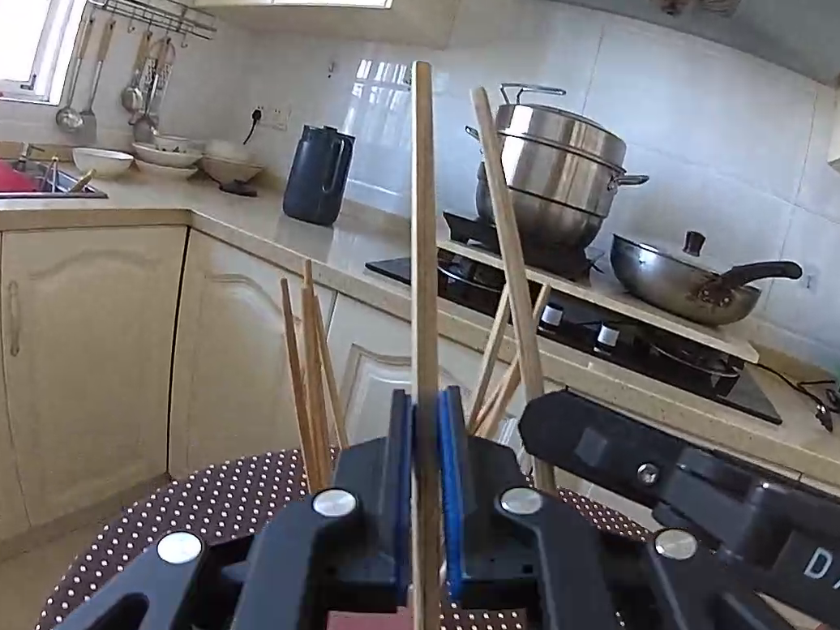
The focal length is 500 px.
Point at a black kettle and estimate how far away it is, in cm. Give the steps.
Position in the image: (323, 154)
Edges: (291, 167), (345, 181)
Apparent size = sqrt((345 - 291)^2 + (181 - 167)^2) = 56 px
Physical size ≈ 13.0 cm
Depth = focal length * physical size / apparent size = 500 * 13.0 / 56 = 116.1 cm
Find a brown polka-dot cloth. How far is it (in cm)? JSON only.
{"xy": [215, 491], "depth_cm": 35.5}
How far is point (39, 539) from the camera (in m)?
0.703
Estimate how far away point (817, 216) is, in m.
0.881
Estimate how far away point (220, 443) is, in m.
0.963
